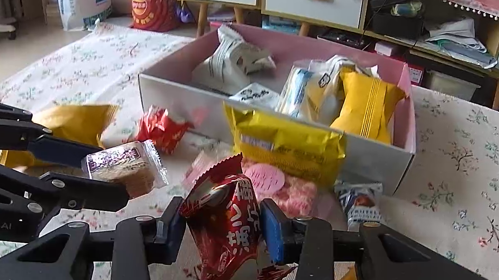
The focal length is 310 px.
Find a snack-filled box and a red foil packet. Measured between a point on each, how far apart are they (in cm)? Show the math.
Snack-filled box: at (165, 85), depth ≈ 27.3 cm
Red foil packet: at (163, 130), depth ≈ 24.1 cm
Difference in the image plane ≈ 4.1 cm
Depth difference = 27.3 − 24.1 = 3.2 cm
Total distance = √(difference in the image plane² + depth difference²) = √(4.1² + 3.2²) = 5.2 cm
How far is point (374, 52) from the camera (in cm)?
104.0
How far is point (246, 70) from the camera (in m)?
0.368
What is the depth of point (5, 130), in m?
0.165
